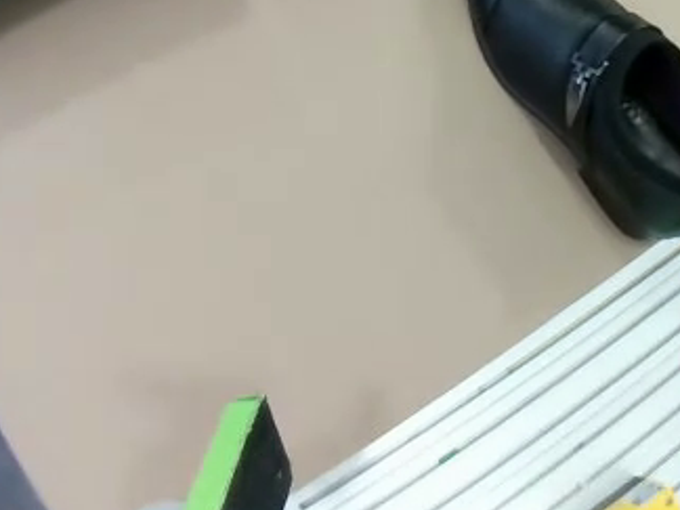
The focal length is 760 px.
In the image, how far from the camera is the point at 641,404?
63.9cm

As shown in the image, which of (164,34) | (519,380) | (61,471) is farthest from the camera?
(519,380)

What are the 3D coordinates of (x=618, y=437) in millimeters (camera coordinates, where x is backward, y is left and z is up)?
(-631, -240, -166)

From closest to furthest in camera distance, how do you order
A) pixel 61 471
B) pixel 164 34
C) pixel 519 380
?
pixel 61 471, pixel 164 34, pixel 519 380

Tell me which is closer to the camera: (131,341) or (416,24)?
(131,341)

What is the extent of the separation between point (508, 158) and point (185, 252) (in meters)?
0.224

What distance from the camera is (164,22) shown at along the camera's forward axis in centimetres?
49.2

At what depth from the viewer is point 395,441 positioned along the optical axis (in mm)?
618

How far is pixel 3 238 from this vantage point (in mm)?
463

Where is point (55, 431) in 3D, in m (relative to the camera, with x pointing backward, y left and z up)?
(-0.452, 0.181, -0.112)

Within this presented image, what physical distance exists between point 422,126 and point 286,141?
3.61 inches

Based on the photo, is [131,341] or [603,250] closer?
[131,341]

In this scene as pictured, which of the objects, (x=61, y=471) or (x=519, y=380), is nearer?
(x=61, y=471)

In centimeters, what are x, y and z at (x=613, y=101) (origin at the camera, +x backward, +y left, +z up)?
(-43.6, -16.5, 9.3)

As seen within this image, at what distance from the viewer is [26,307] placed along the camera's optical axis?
460 mm

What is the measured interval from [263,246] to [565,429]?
322 millimetres

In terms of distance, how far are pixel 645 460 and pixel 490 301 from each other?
27.1 cm

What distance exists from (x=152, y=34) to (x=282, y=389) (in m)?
0.246

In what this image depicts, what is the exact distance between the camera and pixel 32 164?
1.545 ft

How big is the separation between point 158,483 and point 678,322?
0.473 m

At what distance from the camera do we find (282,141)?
19.33 inches

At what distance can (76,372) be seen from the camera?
459mm

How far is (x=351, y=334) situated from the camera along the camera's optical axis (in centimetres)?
48.0
